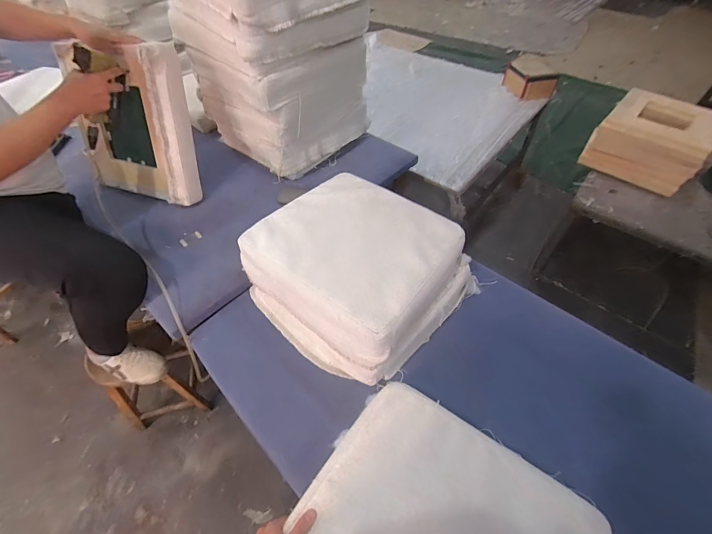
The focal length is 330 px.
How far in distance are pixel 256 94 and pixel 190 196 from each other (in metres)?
0.390

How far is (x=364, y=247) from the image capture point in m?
0.813

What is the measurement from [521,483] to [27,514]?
1632mm

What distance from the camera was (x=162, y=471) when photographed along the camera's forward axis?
49.01 inches

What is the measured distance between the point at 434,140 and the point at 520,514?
1383mm

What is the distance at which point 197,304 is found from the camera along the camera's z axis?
0.873m

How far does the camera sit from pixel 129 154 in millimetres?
1114

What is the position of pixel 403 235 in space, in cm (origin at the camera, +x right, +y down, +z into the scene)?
(11.7, -7.7, 82.6)

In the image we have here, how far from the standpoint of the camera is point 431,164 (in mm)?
1456

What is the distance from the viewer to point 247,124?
1106 mm

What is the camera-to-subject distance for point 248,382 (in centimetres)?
76.6

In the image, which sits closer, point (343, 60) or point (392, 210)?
point (392, 210)

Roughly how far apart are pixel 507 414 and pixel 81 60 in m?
1.388

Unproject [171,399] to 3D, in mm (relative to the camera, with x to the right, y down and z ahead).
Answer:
(-783, 563, 1416)

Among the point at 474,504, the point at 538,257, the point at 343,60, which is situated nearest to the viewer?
the point at 474,504

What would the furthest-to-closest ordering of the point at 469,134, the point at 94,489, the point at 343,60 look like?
the point at 469,134 > the point at 94,489 > the point at 343,60

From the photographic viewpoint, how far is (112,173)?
1120mm

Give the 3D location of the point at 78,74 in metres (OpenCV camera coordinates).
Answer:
(-0.698, -0.485, 0.840)

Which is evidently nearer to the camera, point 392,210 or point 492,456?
point 492,456

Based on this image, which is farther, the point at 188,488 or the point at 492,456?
the point at 188,488

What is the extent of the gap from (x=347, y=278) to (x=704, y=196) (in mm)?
1745

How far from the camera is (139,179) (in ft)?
3.650

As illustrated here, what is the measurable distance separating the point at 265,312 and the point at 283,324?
0.065 metres
